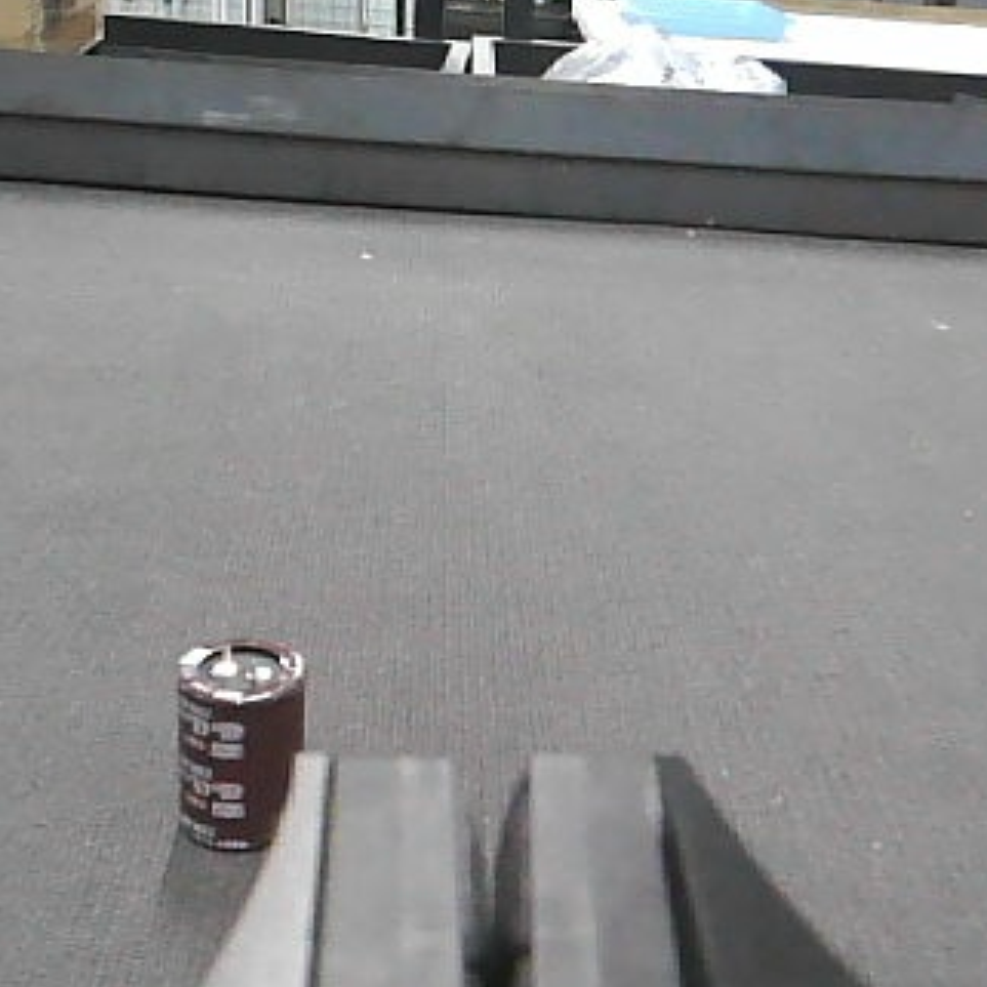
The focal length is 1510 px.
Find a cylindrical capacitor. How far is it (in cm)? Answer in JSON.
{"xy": [238, 745], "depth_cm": 36.5}
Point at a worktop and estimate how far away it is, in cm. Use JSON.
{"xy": [890, 533], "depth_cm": 56.6}
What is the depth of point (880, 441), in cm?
65.2
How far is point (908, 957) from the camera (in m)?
0.354
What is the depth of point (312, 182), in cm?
97.1
